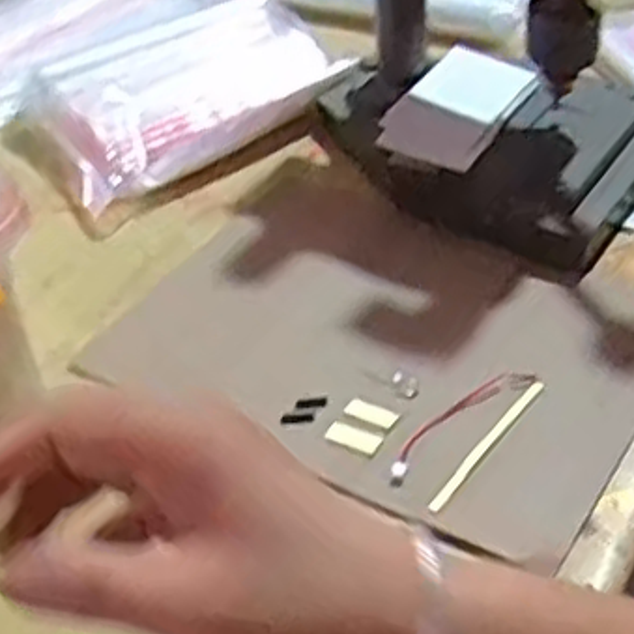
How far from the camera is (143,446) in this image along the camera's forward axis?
308 mm

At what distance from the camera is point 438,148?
65.2cm

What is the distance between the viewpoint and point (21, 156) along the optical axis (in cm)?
74.3

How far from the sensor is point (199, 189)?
0.717 m

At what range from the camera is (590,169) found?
0.645 meters

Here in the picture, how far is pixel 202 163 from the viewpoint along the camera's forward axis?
2.348 ft

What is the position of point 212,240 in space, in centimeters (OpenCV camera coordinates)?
(-6.1, -4.5, 66.4)

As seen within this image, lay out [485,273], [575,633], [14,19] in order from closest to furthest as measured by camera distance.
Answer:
[575,633], [485,273], [14,19]

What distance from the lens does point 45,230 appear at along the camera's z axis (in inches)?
26.52

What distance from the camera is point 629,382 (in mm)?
540

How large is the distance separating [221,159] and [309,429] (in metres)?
0.250

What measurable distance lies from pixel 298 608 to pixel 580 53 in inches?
17.46

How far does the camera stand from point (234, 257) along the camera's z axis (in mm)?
649

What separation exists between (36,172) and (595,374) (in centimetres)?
38.9

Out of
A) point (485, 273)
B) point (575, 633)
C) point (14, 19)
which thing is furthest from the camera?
point (14, 19)

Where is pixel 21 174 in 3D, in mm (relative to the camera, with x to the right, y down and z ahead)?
(-187, -89, 727)

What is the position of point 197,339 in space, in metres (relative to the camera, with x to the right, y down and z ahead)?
(-0.064, 0.013, 0.599)

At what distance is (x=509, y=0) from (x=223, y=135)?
0.257m

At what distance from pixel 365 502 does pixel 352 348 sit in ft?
0.374

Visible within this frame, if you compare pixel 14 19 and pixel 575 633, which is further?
pixel 14 19

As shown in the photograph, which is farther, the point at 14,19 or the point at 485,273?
the point at 14,19

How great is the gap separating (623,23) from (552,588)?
607 millimetres
